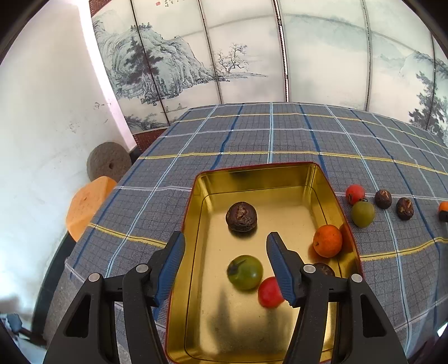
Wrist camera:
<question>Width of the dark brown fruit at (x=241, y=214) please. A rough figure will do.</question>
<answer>4 cm.</answer>
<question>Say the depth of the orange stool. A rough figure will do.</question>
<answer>62 cm.</answer>
